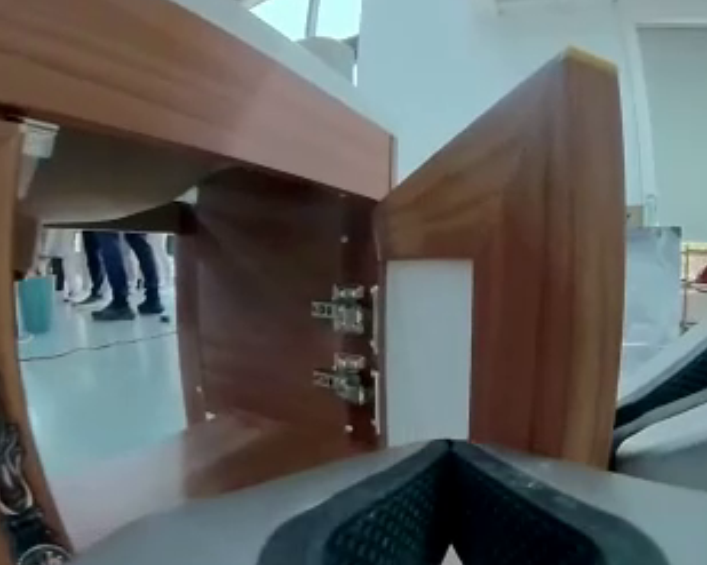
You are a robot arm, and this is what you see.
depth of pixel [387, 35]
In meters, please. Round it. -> About 3.30m.
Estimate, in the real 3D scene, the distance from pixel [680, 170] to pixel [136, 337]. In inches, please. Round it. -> Around 163in, point to point.
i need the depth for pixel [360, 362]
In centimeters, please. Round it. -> 40cm or so.
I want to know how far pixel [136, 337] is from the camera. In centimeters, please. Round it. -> It's roughly 194cm from the lens.
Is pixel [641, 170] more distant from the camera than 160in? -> No.
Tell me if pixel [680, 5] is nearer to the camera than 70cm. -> No.
